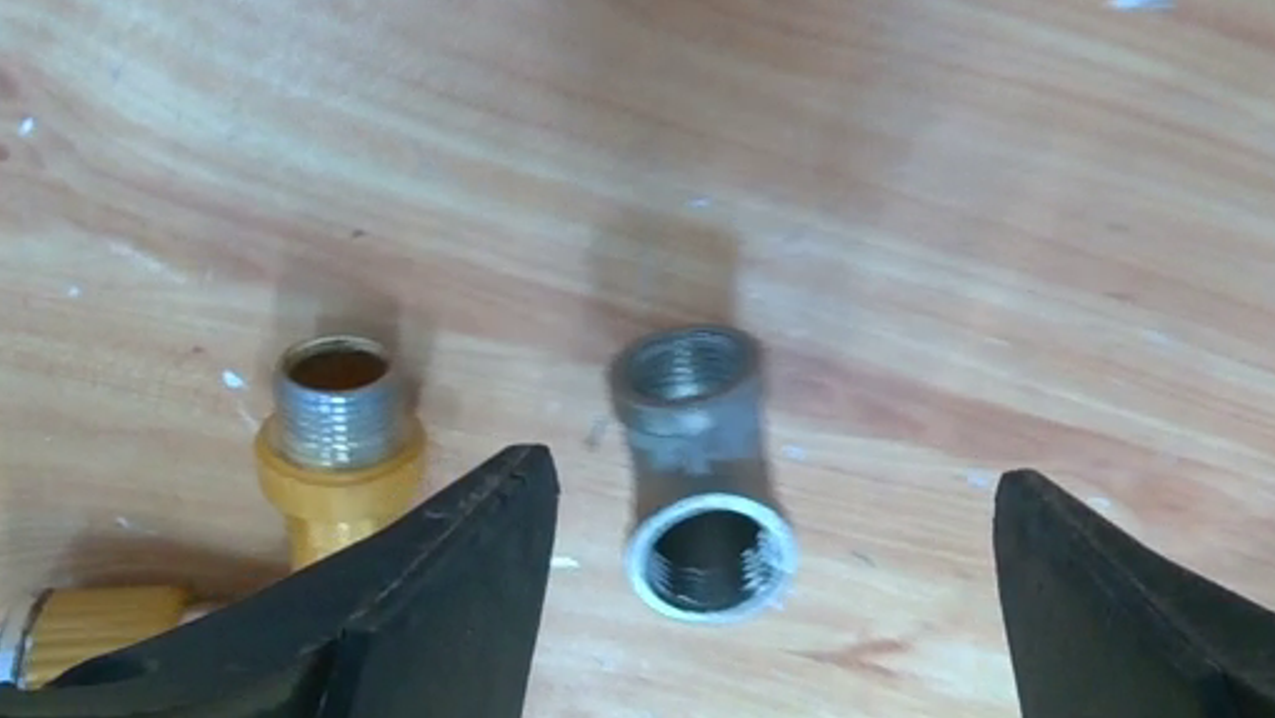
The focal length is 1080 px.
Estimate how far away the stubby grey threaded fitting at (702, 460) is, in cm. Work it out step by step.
Real size ≈ 5.2 cm
Endpoints: (692, 329), (716, 621)
Apparent size = √((716 - 692)² + (621 - 329)²) = 293 px
Distance = focal length × real size / apparent size = 1080 × 5.2 / 293 = 19.2 cm
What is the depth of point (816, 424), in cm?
21.3
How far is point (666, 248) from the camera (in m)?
0.190
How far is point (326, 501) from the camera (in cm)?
17.5
